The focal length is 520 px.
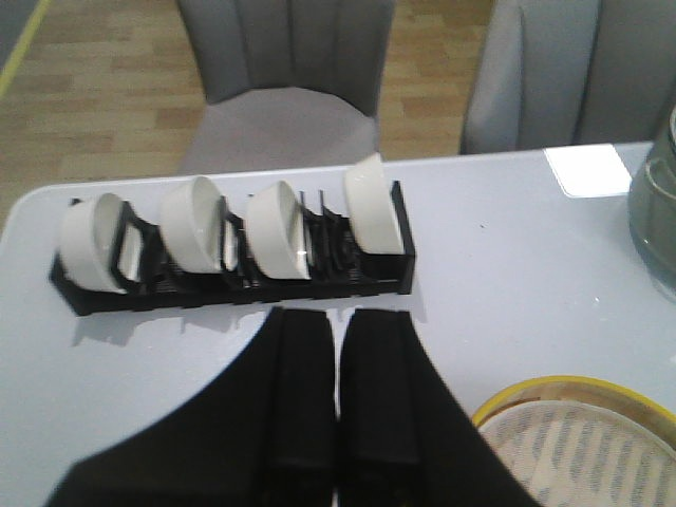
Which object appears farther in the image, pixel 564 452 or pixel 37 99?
pixel 37 99

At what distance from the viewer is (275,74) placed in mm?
1347

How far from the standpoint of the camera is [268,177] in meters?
0.754

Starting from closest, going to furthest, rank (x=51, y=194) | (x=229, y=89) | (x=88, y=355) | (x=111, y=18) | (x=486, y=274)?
(x=88, y=355), (x=486, y=274), (x=51, y=194), (x=229, y=89), (x=111, y=18)

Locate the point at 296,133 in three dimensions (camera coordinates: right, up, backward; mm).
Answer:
(-106, 239, -1283)

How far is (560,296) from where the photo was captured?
2.071 feet

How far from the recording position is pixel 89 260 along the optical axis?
552mm

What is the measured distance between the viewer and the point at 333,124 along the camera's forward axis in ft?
4.293

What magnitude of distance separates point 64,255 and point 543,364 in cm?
53.1

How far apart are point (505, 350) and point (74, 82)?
2287 mm

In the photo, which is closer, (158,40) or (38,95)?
(38,95)

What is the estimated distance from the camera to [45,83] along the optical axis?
227.1cm

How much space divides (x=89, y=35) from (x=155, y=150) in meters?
0.969

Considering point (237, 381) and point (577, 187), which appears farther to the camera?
point (577, 187)

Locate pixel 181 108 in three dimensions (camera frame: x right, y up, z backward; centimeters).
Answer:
(-65.6, 50.6, -216.3)

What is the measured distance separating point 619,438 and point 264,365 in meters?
0.443

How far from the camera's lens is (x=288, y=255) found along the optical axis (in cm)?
55.8

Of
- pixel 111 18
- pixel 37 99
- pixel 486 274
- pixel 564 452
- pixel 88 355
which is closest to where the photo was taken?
pixel 564 452

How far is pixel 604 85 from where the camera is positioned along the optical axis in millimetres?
883

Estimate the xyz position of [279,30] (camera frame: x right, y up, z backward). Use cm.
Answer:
(-14.5, 48.5, -126.4)

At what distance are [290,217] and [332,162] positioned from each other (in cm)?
65.5

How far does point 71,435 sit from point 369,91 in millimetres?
984

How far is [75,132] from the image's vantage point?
2.059 meters
